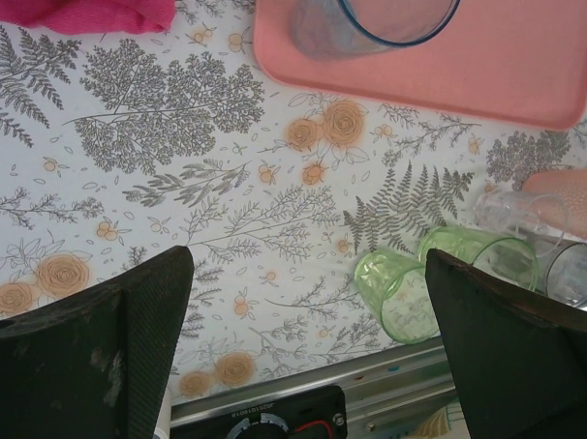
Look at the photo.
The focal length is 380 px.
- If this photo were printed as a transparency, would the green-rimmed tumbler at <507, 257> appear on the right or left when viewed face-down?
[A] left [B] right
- A
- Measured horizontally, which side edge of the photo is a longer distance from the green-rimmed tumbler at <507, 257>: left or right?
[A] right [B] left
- B
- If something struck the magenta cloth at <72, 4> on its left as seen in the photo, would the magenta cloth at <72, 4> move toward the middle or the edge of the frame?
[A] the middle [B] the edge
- A
